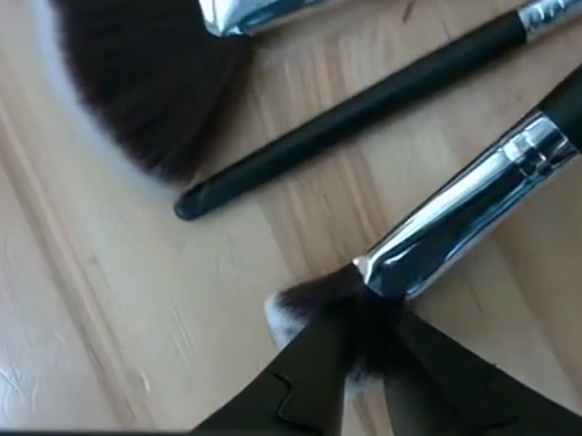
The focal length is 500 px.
A person stands across from the camera looking straight at it. To that person, is the fluffy-headed brush seen at column 140, row 83 on the left or right side of the silver ferrule seen at column 470, row 220?
A. right
B. left

A

If the silver ferrule seen at column 470, row 220 were pushed to the left in the image, would it end up nearer the photo's centre?
A. no
B. yes

B

Suppose the image is mirrored top-to-bottom; is the fluffy-headed brush seen at column 140, row 83 then positioned higher in it than the silver ferrule seen at column 470, row 220?
A. yes
B. no

B

